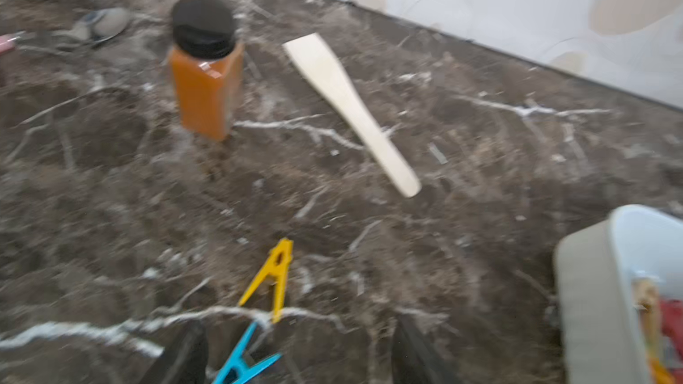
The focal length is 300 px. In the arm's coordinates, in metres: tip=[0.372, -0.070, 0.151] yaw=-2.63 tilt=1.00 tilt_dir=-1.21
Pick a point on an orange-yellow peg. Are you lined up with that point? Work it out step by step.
Orange-yellow peg: pixel (282, 268)
Where the gripper would land, going straight down: (254, 343)
Error right in the image ~ 0.018 m
Error up in the image ~ 0.047 m
Image right, in the arm's axes = (cos(yaw), sin(yaw)) = (cos(-2.63), sin(-2.63)) = (-0.872, -0.490)
Image up, in the arm's axes = (-sin(yaw), cos(yaw)) = (0.490, -0.872)
Move = error right * image right + error up * image up = 0.018 * (-0.872, -0.490) + 0.047 * (0.490, -0.872) = (0.007, -0.050) m
Goal = tip + move = (0.372, -0.070) + (0.007, -0.050) = (0.379, -0.120) m
Distance to move = sqrt(0.007**2 + (-0.050)**2) = 0.050 m
Lined up (within 0.02 m)? 0.050 >= 0.02, so no
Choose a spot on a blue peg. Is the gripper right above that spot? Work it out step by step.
Blue peg: pixel (240, 368)
Where the gripper would land, going straight down: (254, 343)
Error right in the image ~ -0.009 m
Error up in the image ~ -0.014 m
Image right, in the arm's axes = (cos(yaw), sin(yaw)) = (cos(-2.63), sin(-2.63)) = (-0.872, -0.490)
Image up, in the arm's axes = (-sin(yaw), cos(yaw)) = (0.490, -0.872)
Move = error right * image right + error up * image up = -0.009 * (-0.872, -0.490) + (-0.014) * (0.490, -0.872) = (0.001, 0.017) m
Goal = tip + move = (0.372, -0.070) + (0.001, 0.017) = (0.373, -0.053) m
Distance to move = sqrt(0.001**2 + 0.017**2) = 0.017 m
Lined up (within 0.02 m)? 0.017 < 0.02, so yes
